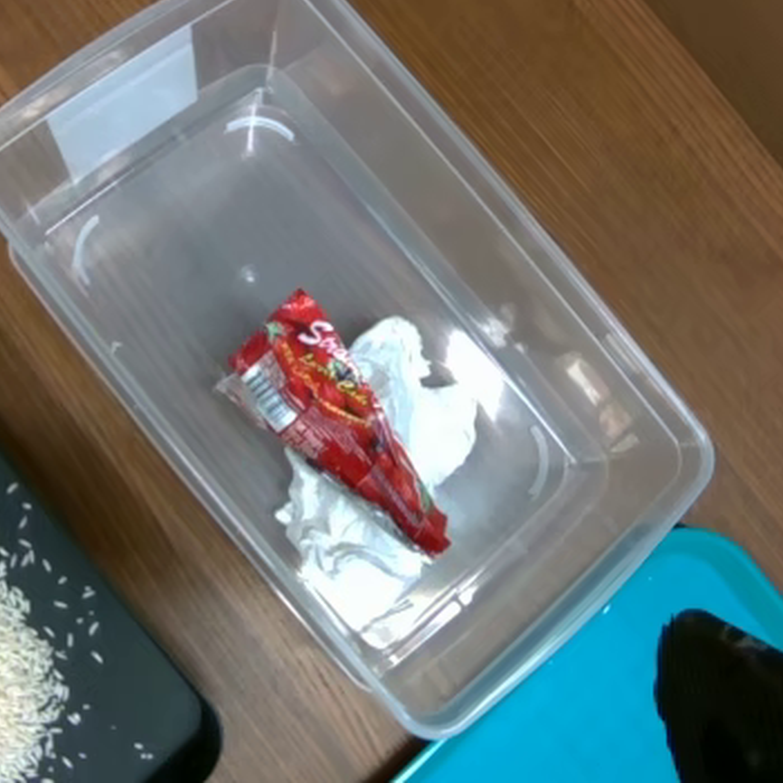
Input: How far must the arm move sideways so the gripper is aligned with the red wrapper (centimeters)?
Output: left 0.9 cm
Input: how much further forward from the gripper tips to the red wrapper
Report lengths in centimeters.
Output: about 23.2 cm
